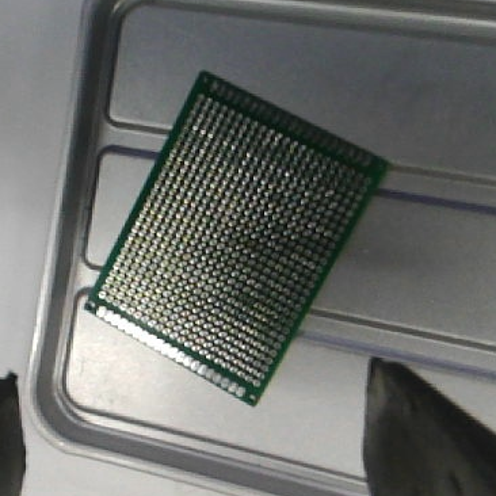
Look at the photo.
alignment move for the thin green circuit board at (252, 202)? [cm] Answer in a sentence.

You'd go 1.7 centimeters to the right and 1.2 centimeters up.

Would moving the gripper 10 centimeters in its pointing direction leave it still before the tray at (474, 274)? Reply YES or NO.

NO

Going 20 centimeters along the direction the fingers point: short of the thin green circuit board still? Reply YES or NO.

NO

Which way is the tray from the gripper, left or right? Tell me briefly.

Right, I think.

